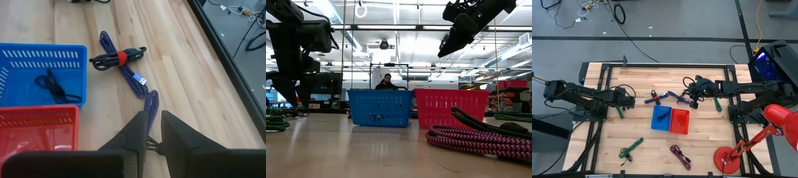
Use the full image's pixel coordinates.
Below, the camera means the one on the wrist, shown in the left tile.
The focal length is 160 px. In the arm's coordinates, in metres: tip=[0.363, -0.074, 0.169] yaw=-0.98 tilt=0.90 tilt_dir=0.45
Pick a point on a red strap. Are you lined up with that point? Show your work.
Red strap: at (122, 58)
Going straight down, the gripper lands at: (127, 155)
Offset right in the picture ≈ -0.021 m
Offset up in the picture ≈ 0.168 m
Picture right, in the arm's axes = (cos(yaw), sin(yaw)) = (cos(-0.98), sin(-0.98)) = (0.557, -0.830)
Picture up, in the arm's axes = (-sin(yaw), cos(yaw)) = (0.830, 0.557)
Move = offset right · picture right + offset up · picture up = -0.021 · (0.557, -0.830) + 0.168 · (0.830, 0.557) = (0.128, 0.111) m
New position = tip + move = (0.363, -0.074) + (0.128, 0.111) = (0.491, 0.037) m
Length of the move = √(0.128² + 0.111²) = 0.169 m
Lined up (within 0.02 m)? 0.169 ≥ 0.02, so no
